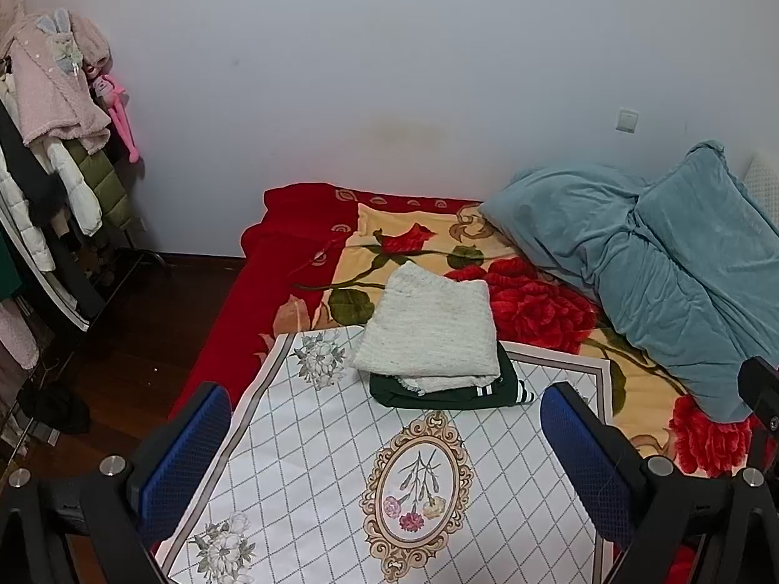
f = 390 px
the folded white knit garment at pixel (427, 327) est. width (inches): 9.9
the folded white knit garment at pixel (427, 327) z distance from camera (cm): 73.8
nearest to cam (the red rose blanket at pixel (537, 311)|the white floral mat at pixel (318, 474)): white floral mat
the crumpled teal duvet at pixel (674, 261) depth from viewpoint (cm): 81.3
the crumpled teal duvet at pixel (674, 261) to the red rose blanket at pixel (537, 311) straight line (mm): 424
